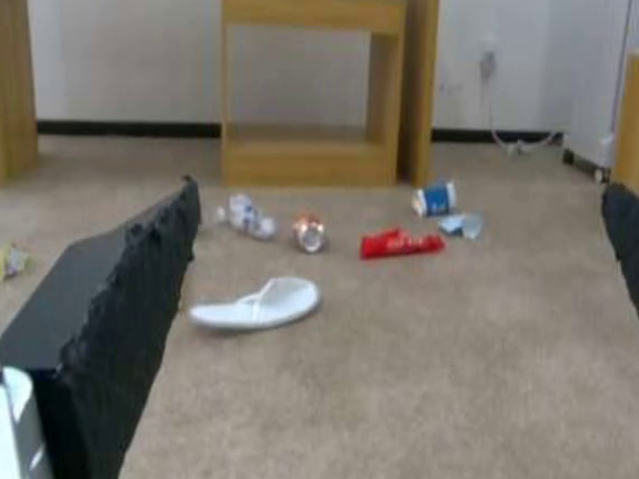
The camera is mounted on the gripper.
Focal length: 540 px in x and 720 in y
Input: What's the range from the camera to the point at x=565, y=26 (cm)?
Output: Approximately 237.5cm.
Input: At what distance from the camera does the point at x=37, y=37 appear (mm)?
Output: Approximately 2086mm.
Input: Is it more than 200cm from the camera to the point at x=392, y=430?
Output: No.
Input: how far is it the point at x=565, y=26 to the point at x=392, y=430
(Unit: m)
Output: Approximately 2.122m.
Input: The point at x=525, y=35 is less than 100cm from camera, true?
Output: No.
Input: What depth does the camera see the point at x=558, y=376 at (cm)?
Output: Approximately 92.2cm.
